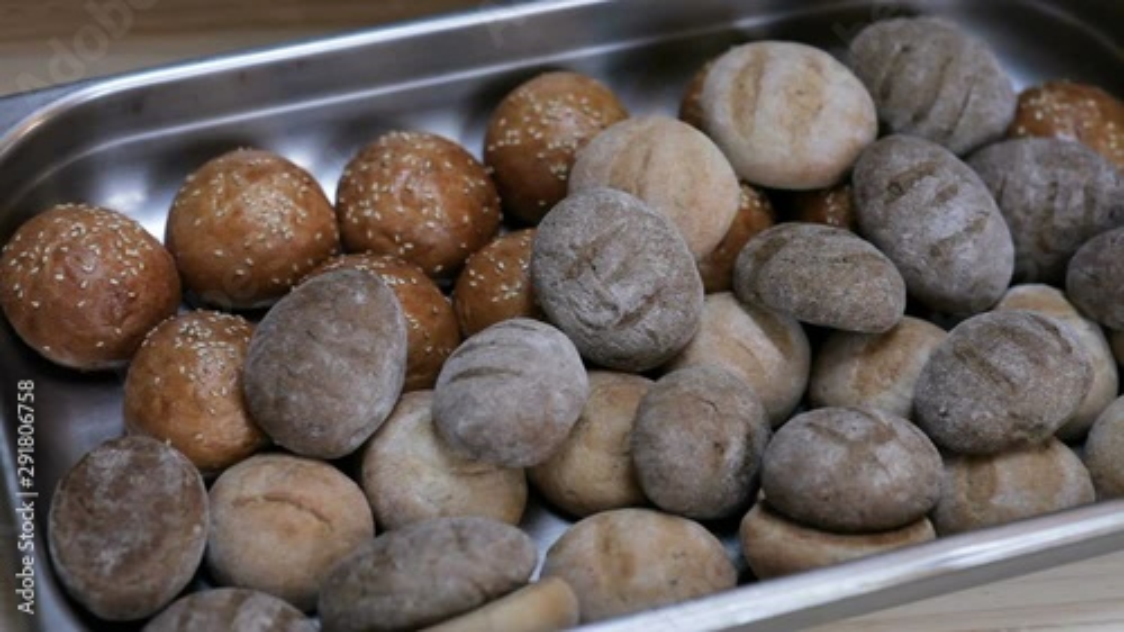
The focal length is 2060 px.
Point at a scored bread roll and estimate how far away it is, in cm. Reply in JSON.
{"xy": [814, 545], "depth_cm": 83.7}
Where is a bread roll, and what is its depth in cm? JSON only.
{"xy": [787, 115], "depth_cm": 97.0}
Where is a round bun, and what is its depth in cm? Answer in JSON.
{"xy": [637, 563], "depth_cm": 84.1}
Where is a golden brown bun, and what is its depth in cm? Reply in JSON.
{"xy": [248, 228], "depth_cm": 95.4}
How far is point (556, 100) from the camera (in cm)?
101.3
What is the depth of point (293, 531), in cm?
85.3
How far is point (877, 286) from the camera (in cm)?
89.1
